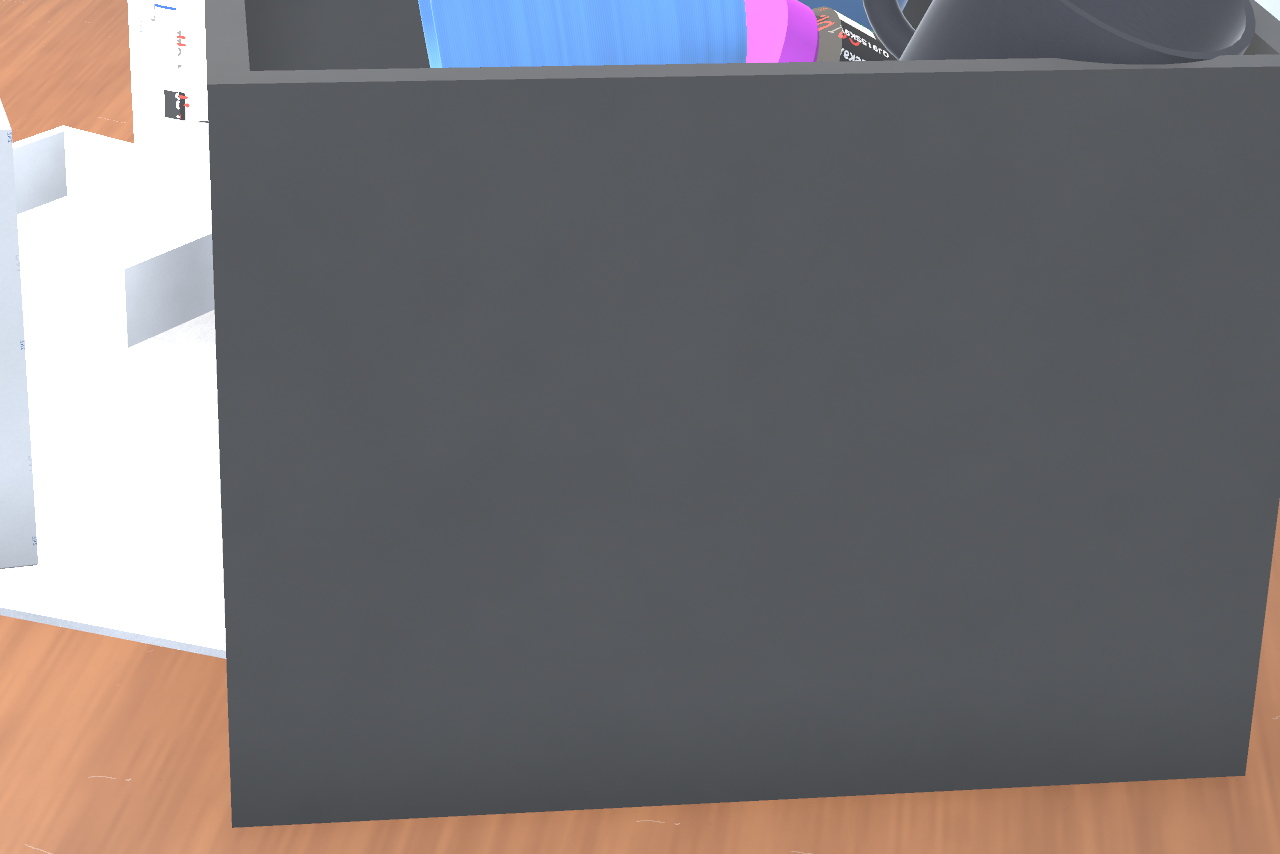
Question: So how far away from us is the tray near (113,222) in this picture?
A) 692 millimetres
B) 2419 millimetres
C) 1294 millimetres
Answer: C

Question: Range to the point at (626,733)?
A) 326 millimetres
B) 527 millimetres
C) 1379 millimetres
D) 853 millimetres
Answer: D

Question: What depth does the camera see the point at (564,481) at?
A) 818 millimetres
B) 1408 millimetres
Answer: A

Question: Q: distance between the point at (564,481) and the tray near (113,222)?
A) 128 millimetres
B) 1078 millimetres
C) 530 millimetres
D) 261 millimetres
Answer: C

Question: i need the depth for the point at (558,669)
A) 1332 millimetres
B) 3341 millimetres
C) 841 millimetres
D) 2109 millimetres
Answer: C

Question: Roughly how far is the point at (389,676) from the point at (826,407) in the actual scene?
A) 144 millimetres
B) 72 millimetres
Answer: A

